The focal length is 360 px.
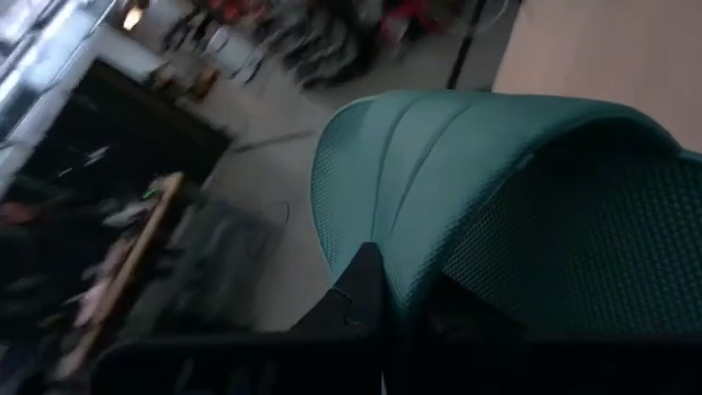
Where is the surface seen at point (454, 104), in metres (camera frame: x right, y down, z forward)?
(0.029, -0.027, 0.100)

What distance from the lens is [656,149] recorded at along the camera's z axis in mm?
93

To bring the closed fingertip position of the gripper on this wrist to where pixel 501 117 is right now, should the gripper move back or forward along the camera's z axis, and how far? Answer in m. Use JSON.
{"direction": "back", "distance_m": 0.026}

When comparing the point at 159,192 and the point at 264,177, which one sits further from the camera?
the point at 264,177

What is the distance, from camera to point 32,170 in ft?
9.256

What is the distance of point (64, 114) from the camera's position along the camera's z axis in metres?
3.100

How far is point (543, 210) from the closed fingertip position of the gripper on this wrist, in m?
0.058

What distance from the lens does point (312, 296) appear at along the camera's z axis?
1.994 metres

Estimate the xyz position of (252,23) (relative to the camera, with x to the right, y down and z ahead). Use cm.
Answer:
(-93.6, -164.8, 328.2)

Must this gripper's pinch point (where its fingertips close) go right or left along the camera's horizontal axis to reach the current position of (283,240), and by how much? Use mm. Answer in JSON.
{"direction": "left", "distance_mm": 503}

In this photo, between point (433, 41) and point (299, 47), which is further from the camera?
point (299, 47)

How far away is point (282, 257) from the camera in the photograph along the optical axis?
7.914 ft

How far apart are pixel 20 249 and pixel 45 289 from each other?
323mm

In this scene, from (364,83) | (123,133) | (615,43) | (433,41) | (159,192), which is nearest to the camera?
(615,43)

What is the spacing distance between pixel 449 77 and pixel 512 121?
2350 millimetres

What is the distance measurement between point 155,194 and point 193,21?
10.211 feet

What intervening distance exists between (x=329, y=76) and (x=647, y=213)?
352.5cm

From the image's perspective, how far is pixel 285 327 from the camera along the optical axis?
79.76 inches

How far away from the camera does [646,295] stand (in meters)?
0.104

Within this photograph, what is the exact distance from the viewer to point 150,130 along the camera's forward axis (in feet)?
11.656

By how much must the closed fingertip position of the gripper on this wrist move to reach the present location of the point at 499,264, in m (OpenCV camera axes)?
(0.043, 0.004, 0.019)

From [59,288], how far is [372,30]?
312.1 cm

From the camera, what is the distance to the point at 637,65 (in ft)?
0.934

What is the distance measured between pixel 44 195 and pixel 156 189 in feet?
3.342

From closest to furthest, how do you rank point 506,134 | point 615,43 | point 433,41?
1. point 506,134
2. point 615,43
3. point 433,41

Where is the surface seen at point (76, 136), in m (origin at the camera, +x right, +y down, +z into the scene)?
(-2.450, -0.569, 3.105)

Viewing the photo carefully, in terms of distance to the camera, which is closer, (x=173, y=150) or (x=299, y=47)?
(x=299, y=47)
